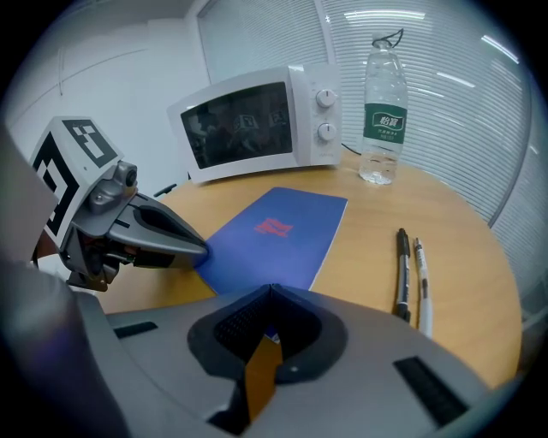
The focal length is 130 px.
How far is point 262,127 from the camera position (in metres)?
0.27

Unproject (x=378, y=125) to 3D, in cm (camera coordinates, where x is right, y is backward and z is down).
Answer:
(19.6, -17.0, -17.7)

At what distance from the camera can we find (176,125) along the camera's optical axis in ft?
0.82

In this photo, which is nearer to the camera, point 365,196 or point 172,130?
point 365,196

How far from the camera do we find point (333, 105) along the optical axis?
21.4 centimetres

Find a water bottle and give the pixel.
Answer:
(382, 112)

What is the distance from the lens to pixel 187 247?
116 mm

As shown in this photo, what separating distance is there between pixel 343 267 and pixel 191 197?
388 millimetres

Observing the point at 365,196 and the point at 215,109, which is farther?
the point at 215,109

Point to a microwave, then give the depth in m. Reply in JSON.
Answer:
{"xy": [258, 129], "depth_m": 0.269}

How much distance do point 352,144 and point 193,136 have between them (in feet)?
2.26

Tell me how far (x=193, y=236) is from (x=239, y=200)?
13.3cm

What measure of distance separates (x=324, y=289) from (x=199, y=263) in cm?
13.8

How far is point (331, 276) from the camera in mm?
110

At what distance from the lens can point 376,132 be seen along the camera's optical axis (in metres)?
0.18

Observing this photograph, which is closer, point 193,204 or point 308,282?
point 308,282

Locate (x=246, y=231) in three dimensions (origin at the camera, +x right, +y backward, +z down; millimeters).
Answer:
(-38, -174, 16)

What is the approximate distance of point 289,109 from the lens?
0.23 m

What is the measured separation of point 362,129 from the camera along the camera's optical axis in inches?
18.65
